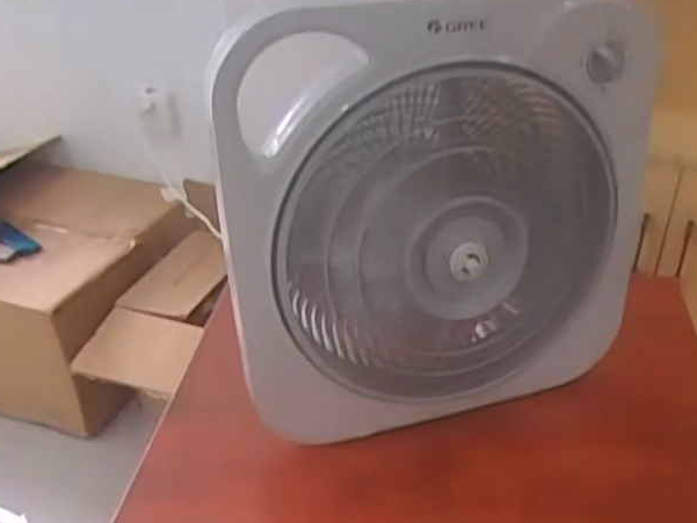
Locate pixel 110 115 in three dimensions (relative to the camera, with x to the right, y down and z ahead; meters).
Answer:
(-0.513, -0.321, 1.749)

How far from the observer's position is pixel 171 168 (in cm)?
175.8

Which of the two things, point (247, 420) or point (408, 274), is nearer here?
point (408, 274)

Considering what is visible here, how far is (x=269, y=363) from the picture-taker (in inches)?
21.88

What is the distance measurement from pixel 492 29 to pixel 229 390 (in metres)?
0.39

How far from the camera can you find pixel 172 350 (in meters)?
1.34

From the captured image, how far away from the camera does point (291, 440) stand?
608 mm

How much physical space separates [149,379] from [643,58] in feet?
3.31

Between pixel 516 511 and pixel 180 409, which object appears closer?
pixel 516 511

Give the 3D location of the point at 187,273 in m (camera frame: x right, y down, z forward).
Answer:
(-0.312, 0.025, 1.549)

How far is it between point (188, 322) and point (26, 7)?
0.63 m

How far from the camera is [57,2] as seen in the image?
1.39 meters

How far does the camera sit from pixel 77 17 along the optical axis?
1469mm

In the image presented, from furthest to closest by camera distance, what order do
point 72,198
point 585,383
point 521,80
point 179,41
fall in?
point 72,198, point 179,41, point 585,383, point 521,80

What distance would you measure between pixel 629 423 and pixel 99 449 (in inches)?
48.26

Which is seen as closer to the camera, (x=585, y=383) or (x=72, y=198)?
(x=585, y=383)

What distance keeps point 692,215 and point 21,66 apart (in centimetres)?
134.6

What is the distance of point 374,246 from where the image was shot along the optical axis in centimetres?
53.3

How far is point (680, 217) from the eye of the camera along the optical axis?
1190mm

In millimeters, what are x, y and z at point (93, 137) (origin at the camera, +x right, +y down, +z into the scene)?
(-572, -283, 1820)

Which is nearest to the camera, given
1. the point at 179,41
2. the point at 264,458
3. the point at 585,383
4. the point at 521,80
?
the point at 521,80

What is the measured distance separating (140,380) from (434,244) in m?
0.89

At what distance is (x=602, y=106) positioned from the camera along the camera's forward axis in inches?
21.05
